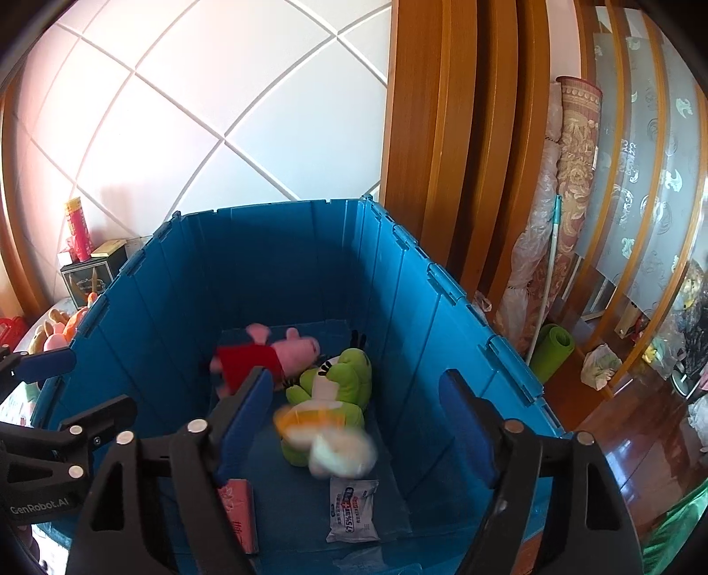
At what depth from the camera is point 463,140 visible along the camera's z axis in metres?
0.350

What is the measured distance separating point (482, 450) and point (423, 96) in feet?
1.481

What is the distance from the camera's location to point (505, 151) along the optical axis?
346 millimetres

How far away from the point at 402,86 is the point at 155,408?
0.523m

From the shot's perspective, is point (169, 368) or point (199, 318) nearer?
point (169, 368)

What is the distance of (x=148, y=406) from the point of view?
190 millimetres

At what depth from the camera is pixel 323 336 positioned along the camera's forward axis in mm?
453

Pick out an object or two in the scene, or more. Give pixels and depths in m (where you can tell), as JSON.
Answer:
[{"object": "yellow bow", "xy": [336, 442]}, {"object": "blue crate", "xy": [407, 283]}, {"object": "green frog plush", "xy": [341, 389]}, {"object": "red dress", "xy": [266, 358]}, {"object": "pink booklet", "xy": [239, 513], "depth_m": 0.221}, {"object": "white wipes packet", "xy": [354, 509], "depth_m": 0.253}]

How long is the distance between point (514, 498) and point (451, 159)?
0.440m

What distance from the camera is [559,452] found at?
0.058 m

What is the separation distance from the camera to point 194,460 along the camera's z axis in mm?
56

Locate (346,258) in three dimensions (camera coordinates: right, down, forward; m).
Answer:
(-0.009, -0.063, 0.414)

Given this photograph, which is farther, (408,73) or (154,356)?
(408,73)

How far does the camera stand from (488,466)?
0.062 meters

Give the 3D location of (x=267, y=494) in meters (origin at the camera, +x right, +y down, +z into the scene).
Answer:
(-0.106, 0.246, 0.265)

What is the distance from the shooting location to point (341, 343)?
0.444 meters

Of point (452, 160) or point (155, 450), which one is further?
point (452, 160)

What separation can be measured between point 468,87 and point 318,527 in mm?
644
